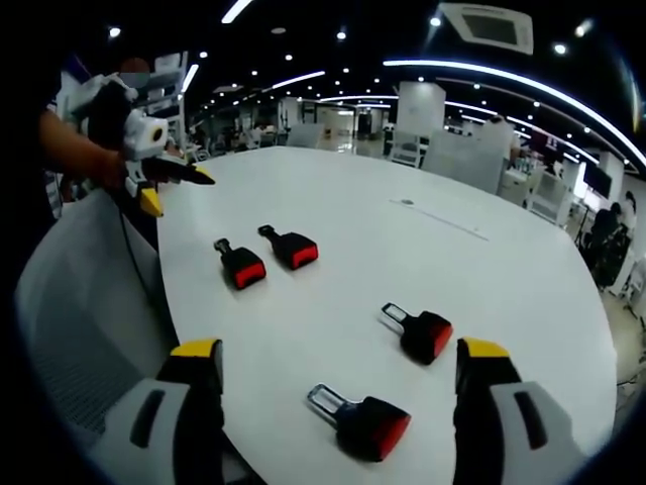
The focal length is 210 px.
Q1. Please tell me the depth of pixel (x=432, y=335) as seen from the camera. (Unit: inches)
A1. 7.2 in.

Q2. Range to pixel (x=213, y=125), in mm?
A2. 4908 mm.

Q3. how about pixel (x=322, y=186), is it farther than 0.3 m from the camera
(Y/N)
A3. Y.

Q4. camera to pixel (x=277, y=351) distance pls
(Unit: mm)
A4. 202 mm.

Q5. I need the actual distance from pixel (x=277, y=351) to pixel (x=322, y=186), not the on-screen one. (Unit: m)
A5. 0.574 m.

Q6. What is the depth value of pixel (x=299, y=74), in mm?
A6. 4474 mm.

